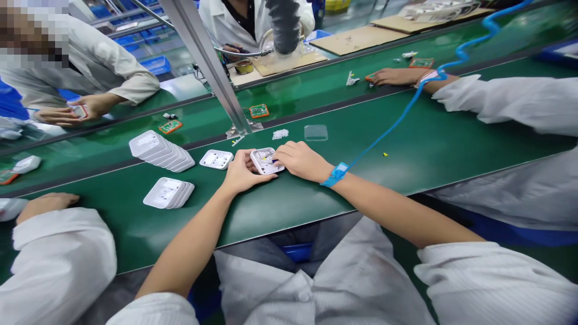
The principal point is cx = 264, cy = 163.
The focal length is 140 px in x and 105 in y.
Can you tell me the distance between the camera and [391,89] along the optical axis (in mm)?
490

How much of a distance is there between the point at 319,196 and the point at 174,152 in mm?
362

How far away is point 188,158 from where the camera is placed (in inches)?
15.06

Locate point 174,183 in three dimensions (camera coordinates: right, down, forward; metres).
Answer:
(-0.211, 0.062, 0.332)

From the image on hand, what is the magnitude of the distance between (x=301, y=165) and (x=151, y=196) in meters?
0.34

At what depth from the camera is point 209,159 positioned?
0.40m

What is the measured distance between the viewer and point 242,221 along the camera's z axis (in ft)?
1.01

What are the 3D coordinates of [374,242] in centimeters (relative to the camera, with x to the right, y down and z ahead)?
(26.5, 25.3, 34.3)

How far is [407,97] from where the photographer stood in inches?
17.11

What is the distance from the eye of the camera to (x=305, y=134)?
16.07 inches

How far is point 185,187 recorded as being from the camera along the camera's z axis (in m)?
0.33

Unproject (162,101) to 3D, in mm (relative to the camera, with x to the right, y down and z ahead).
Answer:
(-516, -414, 720)

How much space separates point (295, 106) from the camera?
2.411 feet

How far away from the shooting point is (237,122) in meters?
0.39
